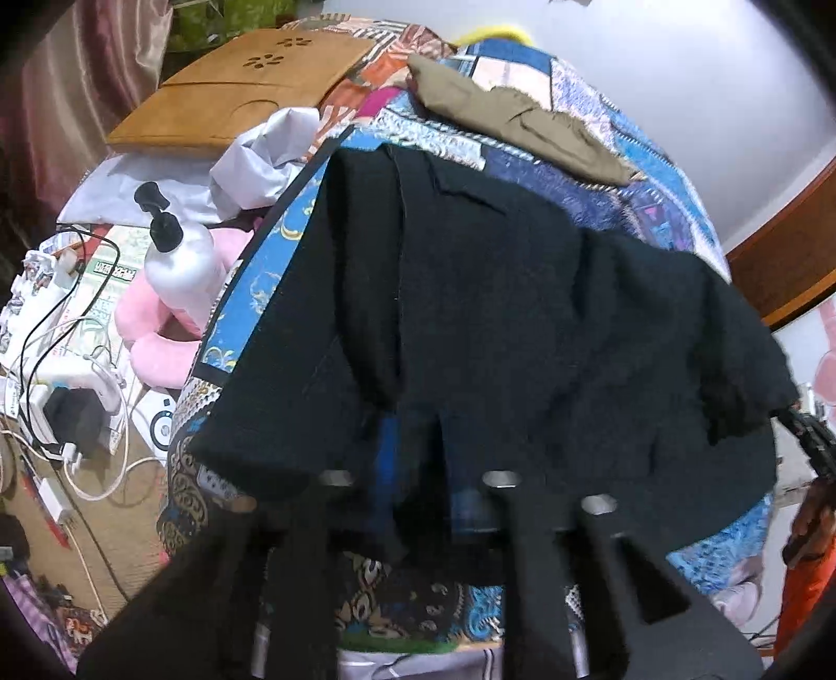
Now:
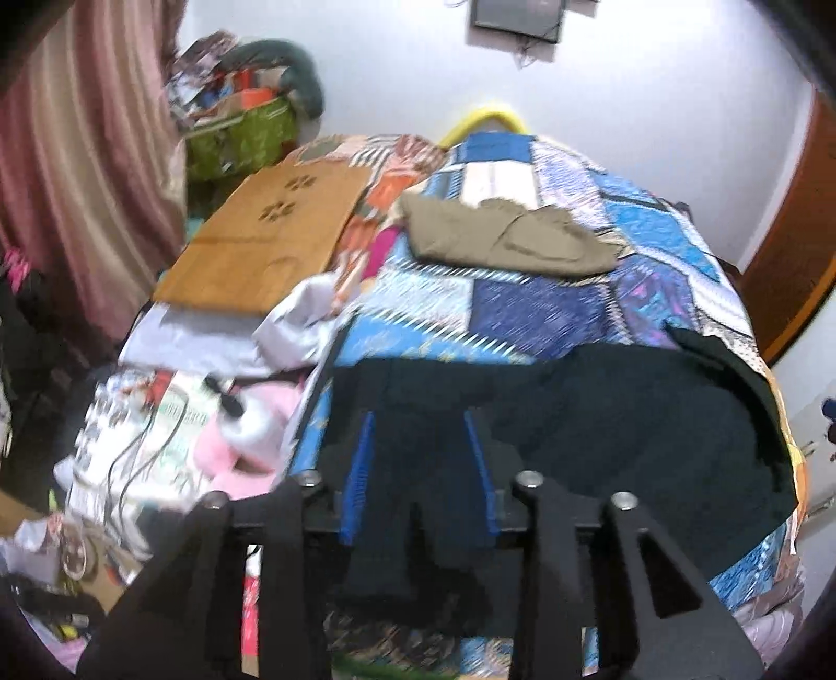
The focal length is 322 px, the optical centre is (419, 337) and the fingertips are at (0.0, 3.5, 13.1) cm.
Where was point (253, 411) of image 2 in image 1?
[191, 243]
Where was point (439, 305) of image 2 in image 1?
[448, 148]
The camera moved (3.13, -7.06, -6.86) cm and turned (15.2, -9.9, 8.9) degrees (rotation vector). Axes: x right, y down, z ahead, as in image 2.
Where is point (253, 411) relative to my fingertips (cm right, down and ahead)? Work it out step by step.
Same point in image 1: (191, 243)
Lens distortion: too large to triangulate
Depth by eye: about 31.2 cm
Right of the camera: about -18.2 cm
Down from the camera: about 8.1 cm
Offset = (right, down, depth) - fingertips = (-18.2, 8.1, 31.2) - (0.0, 3.5, 13.1) = (-18.2, 4.6, 18.1) cm
Is that point where the fingertips would close? no
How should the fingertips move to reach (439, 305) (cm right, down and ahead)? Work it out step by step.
Same point in image 1: (448, 148)
Lens distortion: too large to triangulate
Depth by eye: about 35.2 cm
Right of the camera = (x - centre x) * depth / focal length = (439 - 419) * 35.2 / 322 = 2.2 cm
Down from the camera = (y - centre y) * depth / focal length = (305 - 337) * 35.2 / 322 = -3.5 cm
Offset = (right, down, depth) - fingertips = (2.2, -3.5, 35.2) - (0.0, 3.5, 13.1) = (2.2, -7.0, 22.1) cm
Is that point where the fingertips would close? no
